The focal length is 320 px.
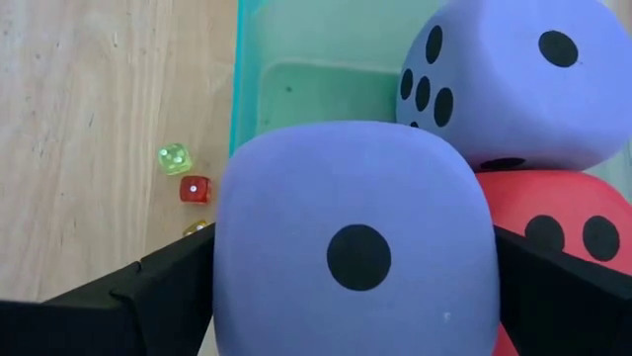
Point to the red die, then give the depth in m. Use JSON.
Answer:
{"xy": [553, 227], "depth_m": 0.119}

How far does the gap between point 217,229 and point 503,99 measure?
11.5 centimetres

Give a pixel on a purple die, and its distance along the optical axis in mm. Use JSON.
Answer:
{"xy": [356, 246], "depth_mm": 77}

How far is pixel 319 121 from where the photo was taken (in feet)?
0.645

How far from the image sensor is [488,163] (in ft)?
0.449

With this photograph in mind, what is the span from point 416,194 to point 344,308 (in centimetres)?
3.3

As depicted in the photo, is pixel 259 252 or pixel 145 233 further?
pixel 145 233

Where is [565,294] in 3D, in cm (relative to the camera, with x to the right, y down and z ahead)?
(5.4, 2.5, 6.9)

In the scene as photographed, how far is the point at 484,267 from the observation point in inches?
3.22

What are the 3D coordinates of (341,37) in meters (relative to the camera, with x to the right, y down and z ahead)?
(0.015, -0.093, 0.207)

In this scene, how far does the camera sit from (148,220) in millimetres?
172

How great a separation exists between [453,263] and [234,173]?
0.060 meters

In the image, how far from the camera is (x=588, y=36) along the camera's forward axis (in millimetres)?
134

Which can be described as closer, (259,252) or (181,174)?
(259,252)

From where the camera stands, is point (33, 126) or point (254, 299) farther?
point (33, 126)

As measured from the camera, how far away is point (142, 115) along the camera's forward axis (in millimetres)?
178

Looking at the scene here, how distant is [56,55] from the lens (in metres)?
0.174

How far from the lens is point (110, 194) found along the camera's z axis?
0.170 metres

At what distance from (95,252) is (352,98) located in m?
0.168
